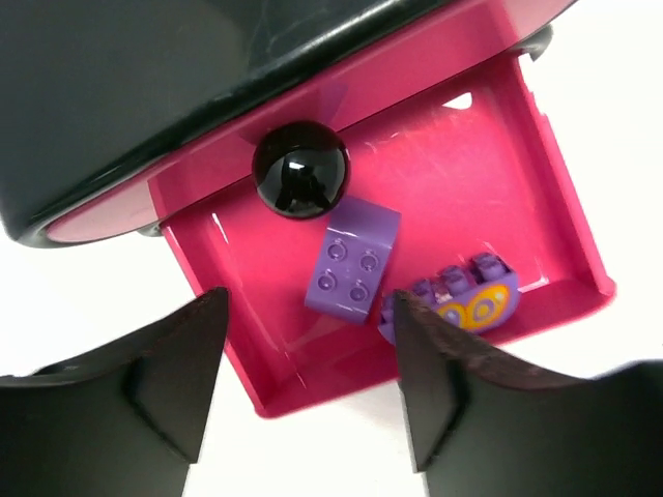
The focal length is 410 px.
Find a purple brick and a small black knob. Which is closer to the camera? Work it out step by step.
Purple brick: pixel (363, 228), depth ~ 19.5 cm
Small black knob: pixel (300, 159), depth ~ 11.7 cm
Comparison: 11.7 < 19.5
Closer to the camera: small black knob
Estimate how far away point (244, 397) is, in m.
0.310
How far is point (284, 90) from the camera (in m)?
0.099
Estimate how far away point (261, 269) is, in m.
0.228
